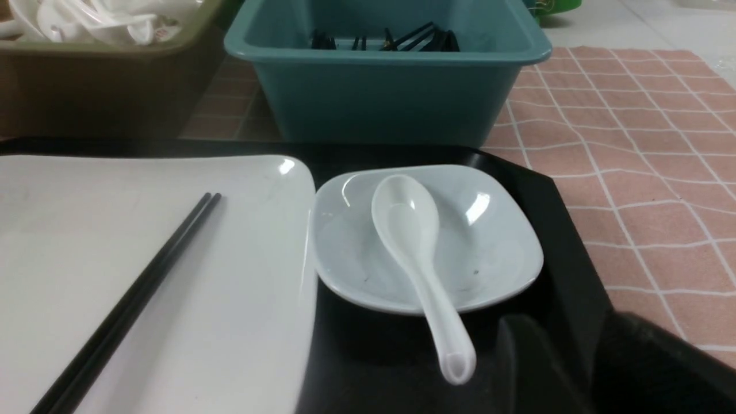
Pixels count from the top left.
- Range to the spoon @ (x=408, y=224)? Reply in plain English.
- Relative to the camera, the spoon @ (x=408, y=224) sits at a depth of 32.7 centimetres.
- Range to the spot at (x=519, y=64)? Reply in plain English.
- Relative to the camera, the spot at (x=519, y=64) sits at a depth of 35.0 centimetres.
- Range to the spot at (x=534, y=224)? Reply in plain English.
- Relative to the camera, the spot at (x=534, y=224) sits at a depth of 31.1 centimetres.
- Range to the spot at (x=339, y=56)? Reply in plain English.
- Relative to the camera, the spot at (x=339, y=56) sits at a depth of 34.5 centimetres.
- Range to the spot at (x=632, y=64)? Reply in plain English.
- Relative to the camera, the spot at (x=632, y=64) sits at a depth of 58.3 centimetres.
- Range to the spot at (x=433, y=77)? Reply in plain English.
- Relative to the camera, the spot at (x=433, y=77) sits at a depth of 36.2 centimetres.
